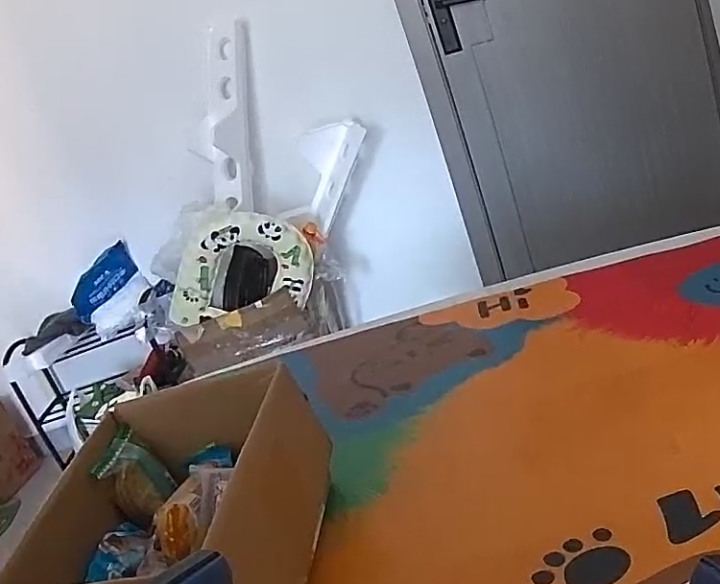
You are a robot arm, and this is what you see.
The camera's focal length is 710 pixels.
Input: Give the depth of the surface at 342,211 relative to the camera. Reply in plain English.
Output: The depth is 2.13 m.
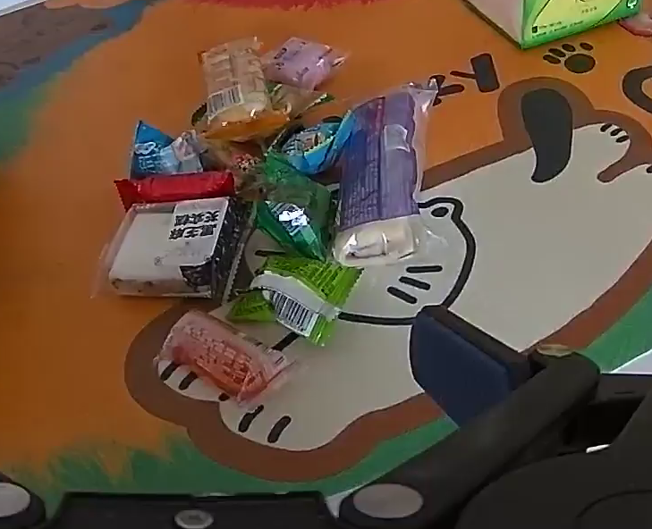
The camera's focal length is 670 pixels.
Input: Give the depth of the surface at 630,93 relative to the camera. Reply in plain English.
Output: The depth is 0.42 m.
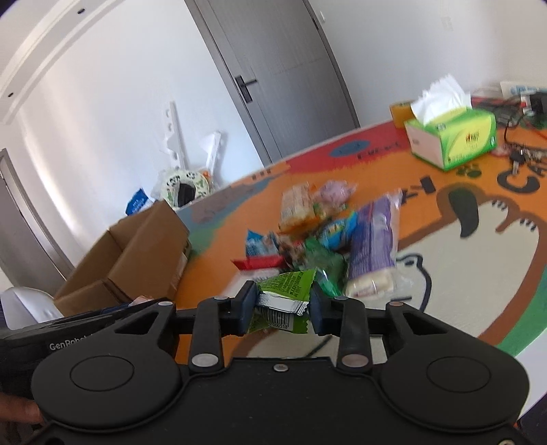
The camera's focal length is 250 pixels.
Input: Give the depth of the surface at 275,93 relative to the camera. Reply in plain English.
Output: The depth is 1.77 m.
